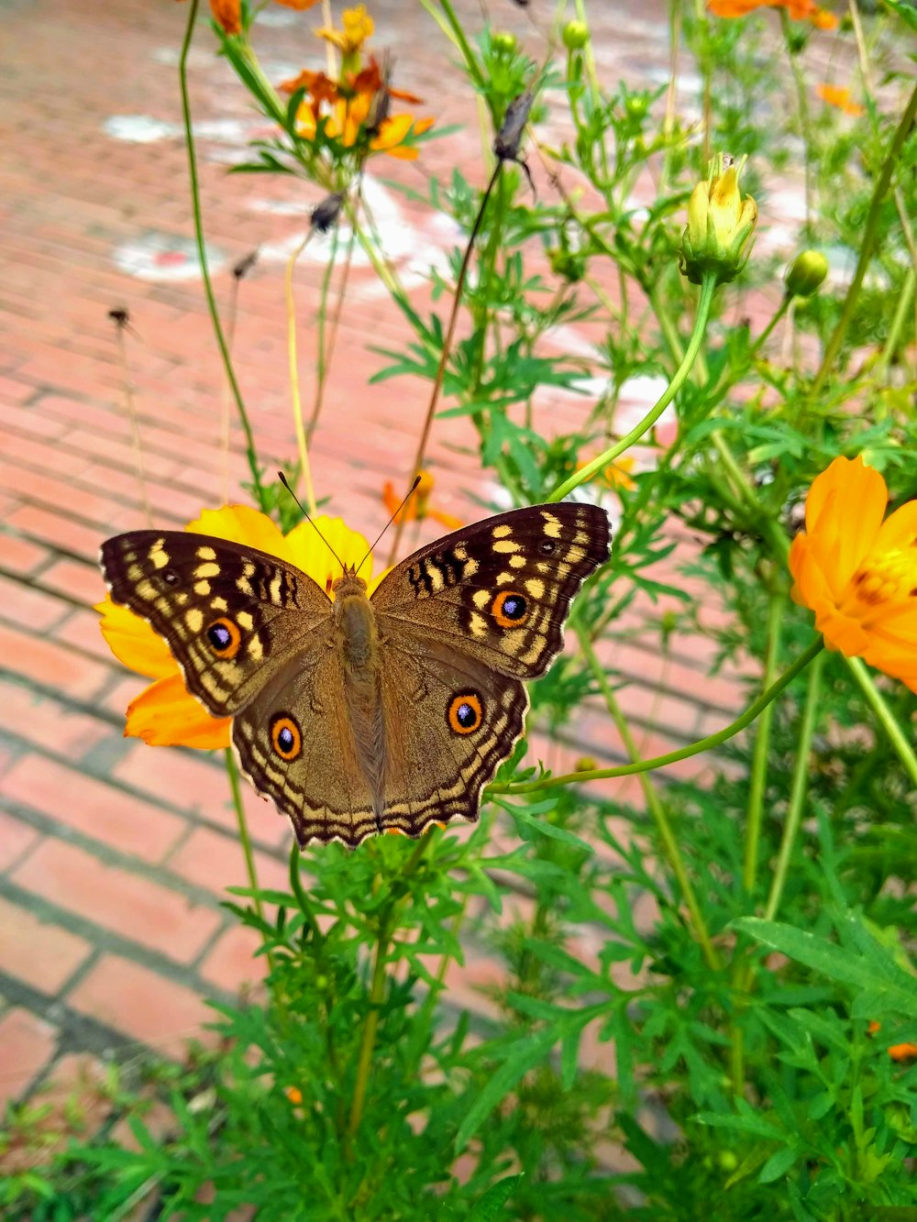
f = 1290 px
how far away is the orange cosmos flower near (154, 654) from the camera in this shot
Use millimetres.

around 142 millimetres

